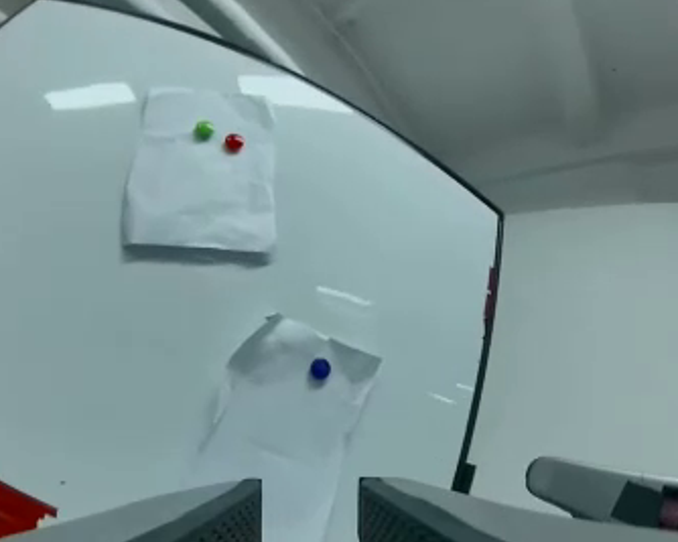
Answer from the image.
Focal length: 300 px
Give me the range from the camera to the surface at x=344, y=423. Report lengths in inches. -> Somewhere near 15.5 inches.
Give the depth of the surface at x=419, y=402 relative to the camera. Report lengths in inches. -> It's 18.2 inches away.
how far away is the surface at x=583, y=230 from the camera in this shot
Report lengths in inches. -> It's 57.6 inches away.
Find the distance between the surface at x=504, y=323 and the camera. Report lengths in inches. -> Somewhere near 56.6 inches.
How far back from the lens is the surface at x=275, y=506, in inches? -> 12.4 inches or so.
